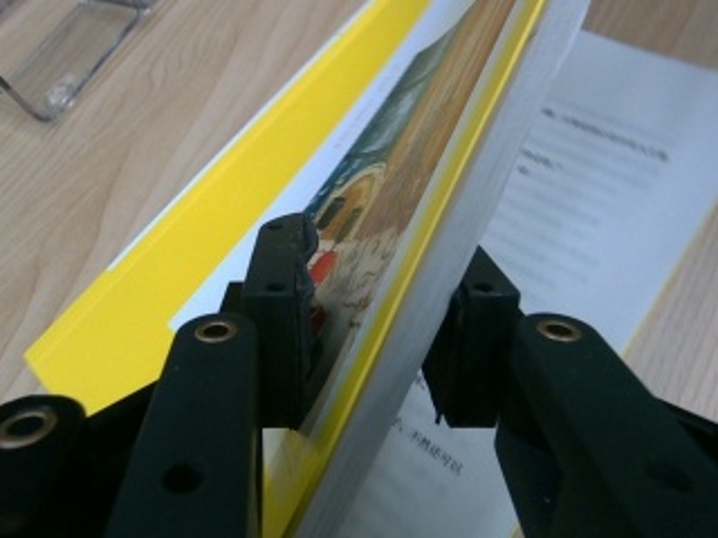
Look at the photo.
Would you say the surface at [620, 32] lies more than 40 cm from where the camera is?
No
Say whether the surface at [308, 400] sits closer to the lens than the surface at [247, 449] does.
No
Tell me whether the surface at [689, 189] is closer to the camera than the surface at [295, 344].
No
Which is nearer to us in this shot, the surface at [171, 106] or the surface at [203, 258]?
surface at [203, 258]
